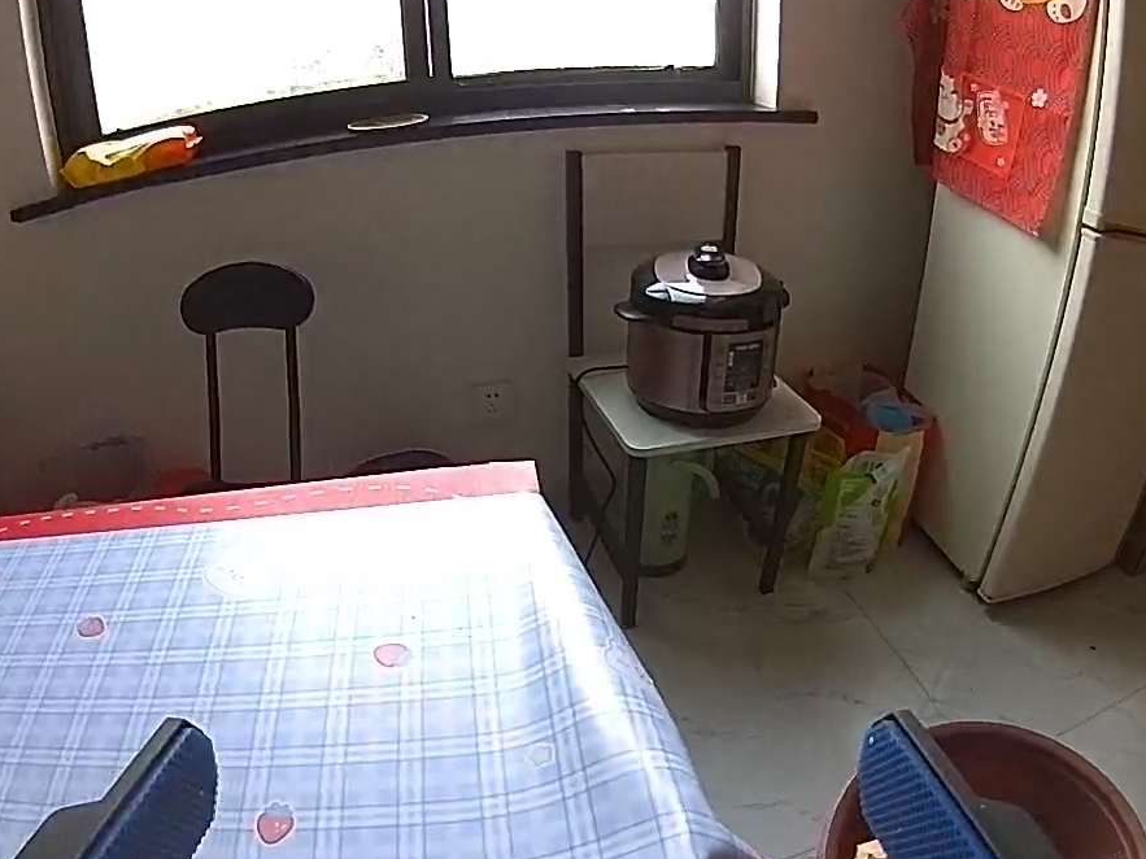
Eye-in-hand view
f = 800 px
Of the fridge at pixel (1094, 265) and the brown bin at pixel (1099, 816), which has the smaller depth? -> I'd say the brown bin.
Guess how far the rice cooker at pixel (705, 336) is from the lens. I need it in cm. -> It's 127.0 centimetres away.
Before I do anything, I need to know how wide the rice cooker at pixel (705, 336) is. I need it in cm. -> I'd say 27.0 centimetres.
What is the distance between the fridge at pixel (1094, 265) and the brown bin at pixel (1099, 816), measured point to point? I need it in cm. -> About 107.3 centimetres, straight-line.
